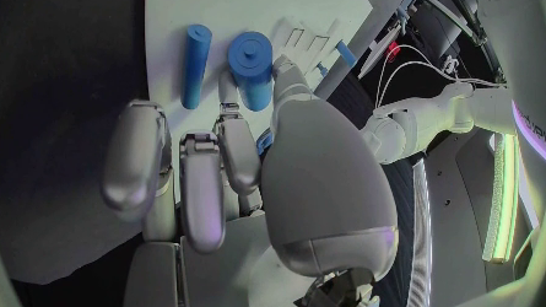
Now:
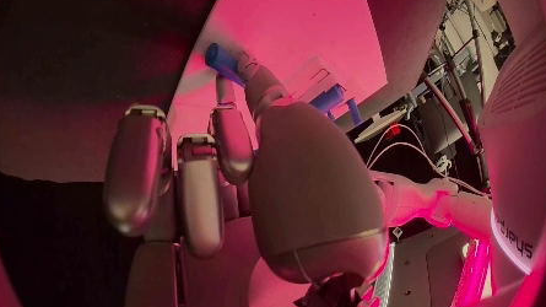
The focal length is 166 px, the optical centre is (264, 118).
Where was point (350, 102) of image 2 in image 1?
[339, 46]
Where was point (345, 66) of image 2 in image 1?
[321, 13]
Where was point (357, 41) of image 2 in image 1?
out of view
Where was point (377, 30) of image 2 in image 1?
out of view
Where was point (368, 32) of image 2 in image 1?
out of view
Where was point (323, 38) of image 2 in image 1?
out of view
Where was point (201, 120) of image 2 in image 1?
hidden
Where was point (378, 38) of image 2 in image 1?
out of view
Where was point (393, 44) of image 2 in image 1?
out of view
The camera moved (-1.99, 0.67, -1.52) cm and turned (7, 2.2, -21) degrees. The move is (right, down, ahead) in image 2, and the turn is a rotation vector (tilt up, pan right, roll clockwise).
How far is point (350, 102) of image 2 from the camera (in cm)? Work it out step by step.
In image 1: (339, 46)
Lens distortion: too large to triangulate
Depth ≈ 28.8 cm
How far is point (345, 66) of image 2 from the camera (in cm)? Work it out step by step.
In image 1: (321, 13)
Lens distortion: too large to triangulate
Depth ≈ 19.8 cm
